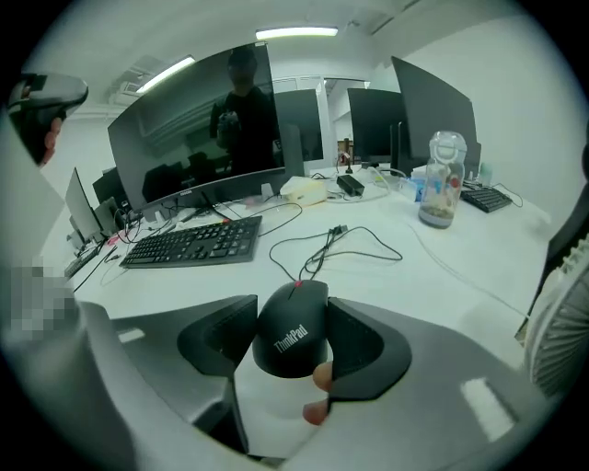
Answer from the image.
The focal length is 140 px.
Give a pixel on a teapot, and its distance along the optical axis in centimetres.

teapot not found

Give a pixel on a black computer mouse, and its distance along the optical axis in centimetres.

column 293, row 332, 7.4 cm

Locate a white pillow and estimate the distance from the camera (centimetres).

not in view

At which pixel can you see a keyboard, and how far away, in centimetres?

column 193, row 242, 25.2 cm

